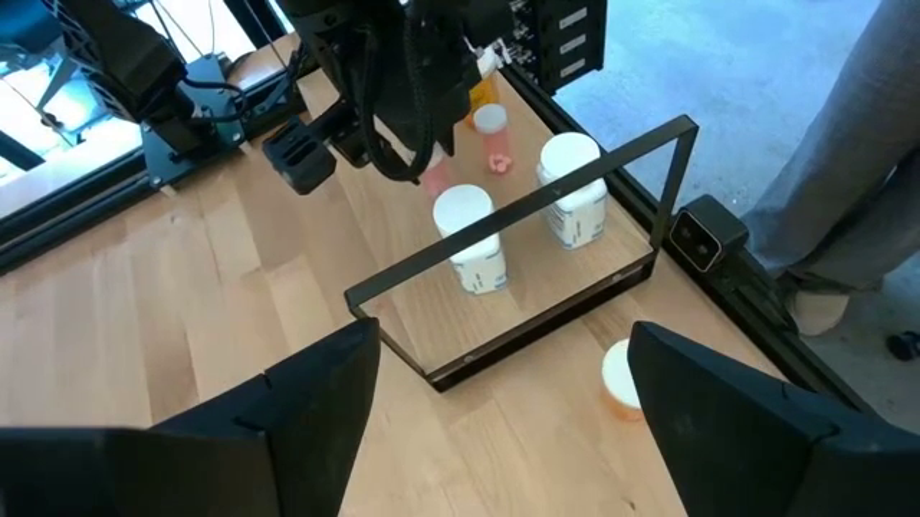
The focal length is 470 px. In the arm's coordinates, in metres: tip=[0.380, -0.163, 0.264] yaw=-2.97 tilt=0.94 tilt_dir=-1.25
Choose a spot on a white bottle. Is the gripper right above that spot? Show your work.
White bottle: pixel (577, 214)
Going straight down, the gripper lands at: (557, 489)
Offset right in the picture: about 0.035 m
Offset up in the picture: about 0.162 m
Picture right, in the arm's axes = (cos(yaw), sin(yaw)) = (cos(-2.97), sin(-2.97)) = (-0.985, -0.171)
Picture up, in the arm's axes = (-sin(yaw), cos(yaw)) = (0.171, -0.985)
Move = offset right * picture right + offset up * picture up = 0.035 * (-0.985, -0.171) + 0.162 * (0.171, -0.985) = (-0.007, -0.166) m
Goal = tip + move = (0.380, -0.163) + (-0.007, -0.166) = (0.373, -0.329) m
Distance to move = sqrt((-0.007)^2 + (-0.166)^2) = 0.166 m
Lined up (within 0.02 m)? 0.166 >= 0.02, so no
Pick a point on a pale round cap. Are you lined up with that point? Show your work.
Pale round cap: pixel (614, 371)
Going straight down, the gripper lands at: (557, 489)
Offset right in the picture: about 0.046 m
Offset up in the picture: about 0.060 m
Picture right, in the arm's axes = (cos(yaw), sin(yaw)) = (cos(-2.97), sin(-2.97)) = (-0.985, -0.171)
Picture up, in the arm's axes = (-sin(yaw), cos(yaw)) = (0.171, -0.985)
Move = offset right * picture right + offset up * picture up = 0.046 * (-0.985, -0.171) + 0.060 * (0.171, -0.985) = (-0.035, -0.067) m
Goal = tip + move = (0.380, -0.163) + (-0.035, -0.067) = (0.345, -0.230) m
Distance to move = sqrt((-0.035)^2 + (-0.067)^2) = 0.076 m
Lined up (within 0.02 m)? 0.076 >= 0.02, so no
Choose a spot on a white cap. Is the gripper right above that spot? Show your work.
White cap: pixel (569, 151)
Going straight down, the gripper lands at: (557, 489)
Offset right in the picture: about 0.035 m
Offset up in the picture: about 0.188 m
Picture right, in the arm's axes = (cos(yaw), sin(yaw)) = (cos(-2.97), sin(-2.97)) = (-0.985, -0.171)
Picture up, in the arm's axes = (-sin(yaw), cos(yaw)) = (0.171, -0.985)
Move = offset right * picture right + offset up * picture up = 0.035 * (-0.985, -0.171) + 0.188 * (0.171, -0.985) = (-0.002, -0.191) m
Goal = tip + move = (0.380, -0.163) + (-0.002, -0.191) = (0.378, -0.354) m
Distance to move = sqrt((-0.002)^2 + (-0.191)^2) = 0.191 m
Lined up (within 0.02 m)? 0.191 >= 0.02, so no
